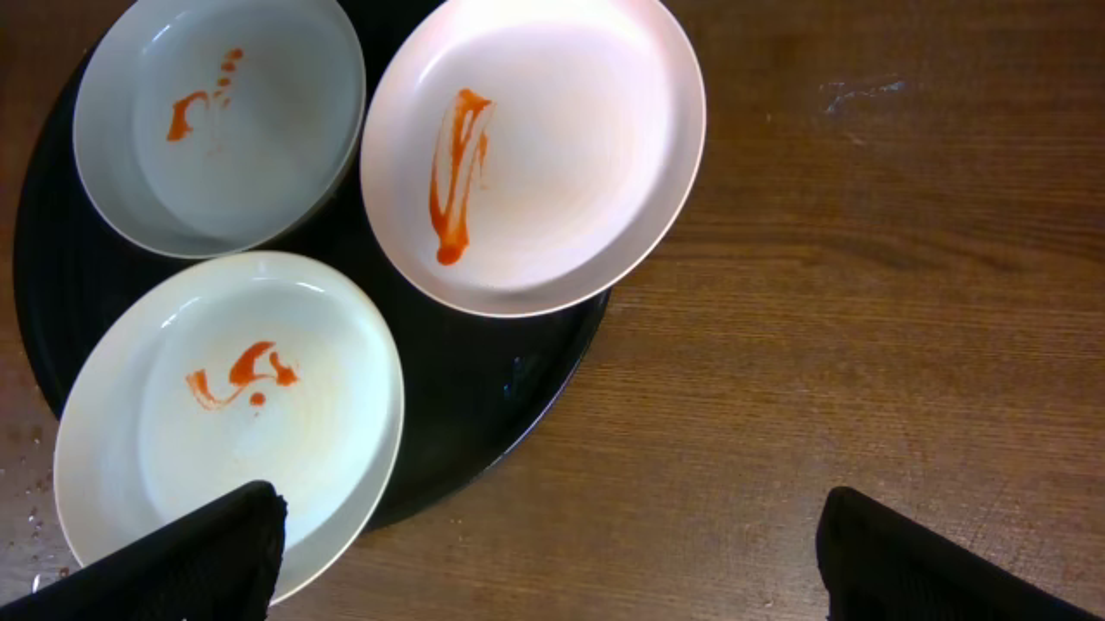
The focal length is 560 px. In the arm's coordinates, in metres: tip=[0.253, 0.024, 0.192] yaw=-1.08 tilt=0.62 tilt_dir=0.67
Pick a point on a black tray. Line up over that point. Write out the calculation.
Black tray: at (489, 368)
Spot straight below the gripper: (596, 446)
Gap right in the picture: about -0.057 m
Gap up in the picture: about 0.040 m
Picture right, in the arm's axes = (cos(yaw), sin(yaw)) = (cos(-1.08), sin(-1.08)) = (0.471, -0.882)
Picture up, in the arm's axes = (-sin(yaw), cos(yaw)) = (0.882, 0.471)
Move = gap right * picture right + gap up * picture up = -0.057 * (0.471, -0.882) + 0.040 * (0.882, 0.471) = (0.008, 0.069) m
Target = tip + move = (0.253, 0.024) + (0.008, 0.069) = (0.261, 0.093) m
Distance to move = sqrt(0.008^2 + 0.069^2) = 0.069 m
Lined up before the move (within 0.02 m)? 0.069 >= 0.02, so no
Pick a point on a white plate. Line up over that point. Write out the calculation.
White plate: at (156, 454)
Spot straight below the gripper: (596, 446)
Gap right in the picture: about -0.238 m
Gap up in the picture: about -0.009 m
Picture right, in the arm's axes = (cos(yaw), sin(yaw)) = (cos(-1.08), sin(-1.08)) = (0.471, -0.882)
Picture up, in the arm's axes = (-sin(yaw), cos(yaw)) = (0.882, 0.471)
Move = gap right * picture right + gap up * picture up = -0.238 * (0.471, -0.882) + (-0.009) * (0.882, 0.471) = (-0.120, 0.206) m
Target = tip + move = (0.253, 0.024) + (-0.120, 0.206) = (0.133, 0.230) m
Distance to move = sqrt((-0.120)^2 + 0.206^2) = 0.238 m
Lined up before the move (within 0.02 m)? 0.238 >= 0.02, so no
